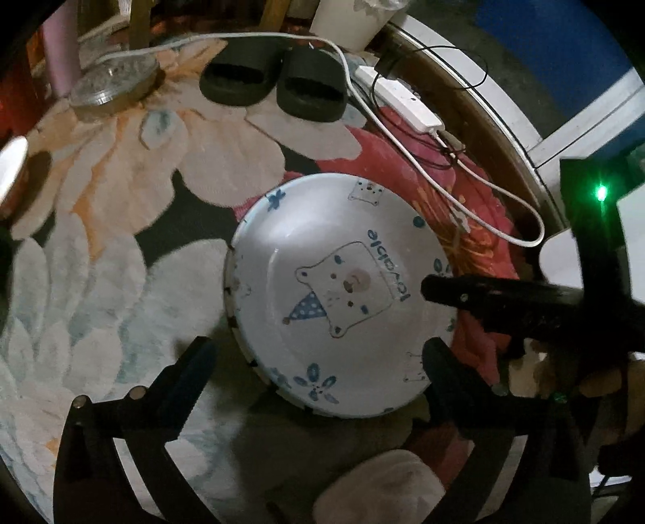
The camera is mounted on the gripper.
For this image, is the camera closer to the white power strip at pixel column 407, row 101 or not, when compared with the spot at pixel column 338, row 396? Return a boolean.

False

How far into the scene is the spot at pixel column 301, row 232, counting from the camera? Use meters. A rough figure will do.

0.19

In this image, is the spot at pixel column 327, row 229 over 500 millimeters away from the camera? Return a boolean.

False

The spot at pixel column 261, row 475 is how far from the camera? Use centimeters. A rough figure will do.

13

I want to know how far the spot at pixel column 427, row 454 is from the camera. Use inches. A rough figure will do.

7

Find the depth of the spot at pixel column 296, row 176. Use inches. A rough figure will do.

9

